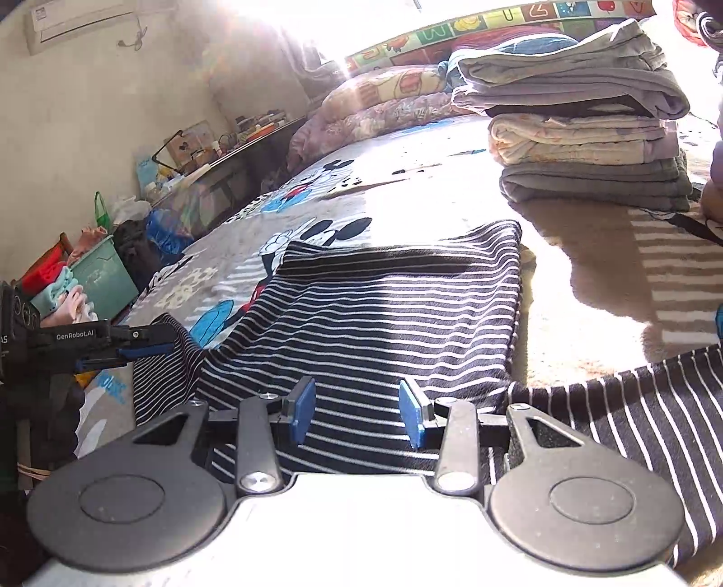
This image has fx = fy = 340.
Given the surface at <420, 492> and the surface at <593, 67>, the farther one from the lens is the surface at <593, 67>.
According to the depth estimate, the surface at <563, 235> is 28.7 centimetres from the camera.
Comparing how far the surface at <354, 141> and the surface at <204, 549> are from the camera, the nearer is the surface at <204, 549>.
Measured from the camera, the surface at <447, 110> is 100.6 centimetres away.
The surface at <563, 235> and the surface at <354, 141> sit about 115.7 centimetres from each other.
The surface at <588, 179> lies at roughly 29.1 centimetres from the camera.
